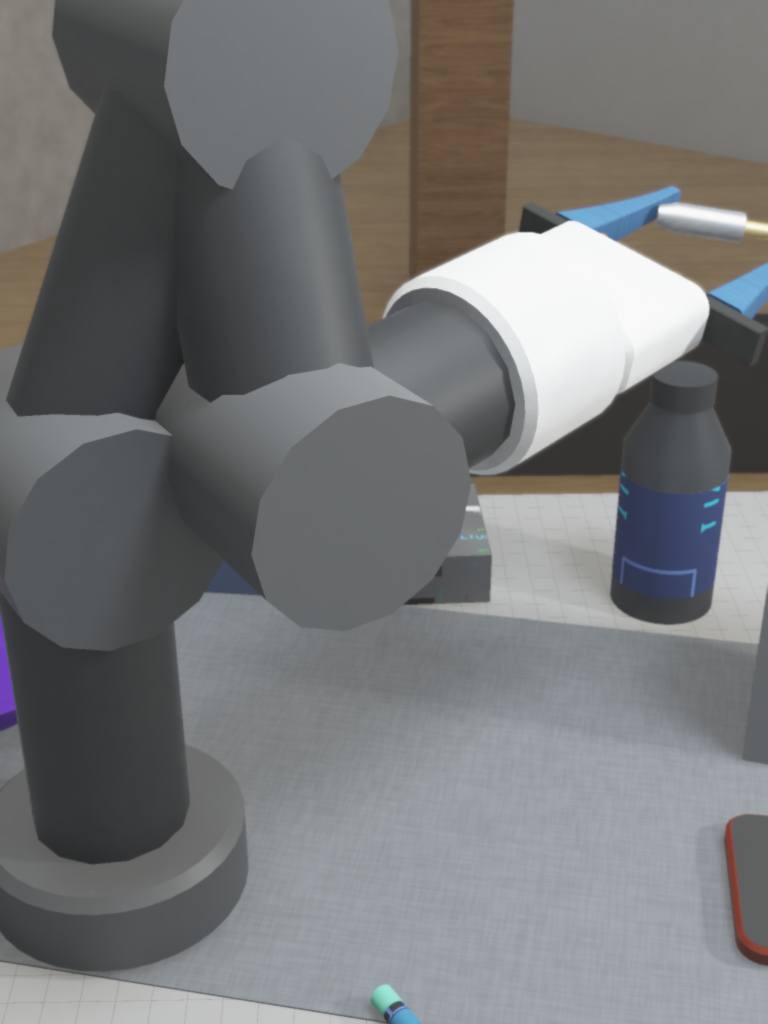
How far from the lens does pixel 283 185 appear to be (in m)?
0.41

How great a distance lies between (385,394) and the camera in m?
0.40

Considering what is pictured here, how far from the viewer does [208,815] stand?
1.731ft

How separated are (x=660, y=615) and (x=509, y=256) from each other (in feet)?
0.90

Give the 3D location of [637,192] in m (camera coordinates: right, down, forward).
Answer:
(0.644, -0.811, 3.656)

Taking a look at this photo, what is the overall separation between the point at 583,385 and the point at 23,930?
0.887 feet

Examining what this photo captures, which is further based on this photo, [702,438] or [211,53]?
[702,438]

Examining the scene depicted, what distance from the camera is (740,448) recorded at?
229.3cm

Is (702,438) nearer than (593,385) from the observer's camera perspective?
No

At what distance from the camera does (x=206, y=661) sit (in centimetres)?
67.3

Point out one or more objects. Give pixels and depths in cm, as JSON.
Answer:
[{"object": "bottle", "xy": [671, 500], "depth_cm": 66.7}]

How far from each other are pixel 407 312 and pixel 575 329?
2.19 inches

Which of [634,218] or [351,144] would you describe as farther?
[634,218]

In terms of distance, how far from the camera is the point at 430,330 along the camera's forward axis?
1.489 ft

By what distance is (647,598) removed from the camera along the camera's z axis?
69.6 cm

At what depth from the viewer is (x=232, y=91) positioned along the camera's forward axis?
0.39 m

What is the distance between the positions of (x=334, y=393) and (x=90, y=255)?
0.09m

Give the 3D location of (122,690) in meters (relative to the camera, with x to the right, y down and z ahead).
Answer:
(-0.086, 0.059, 0.474)
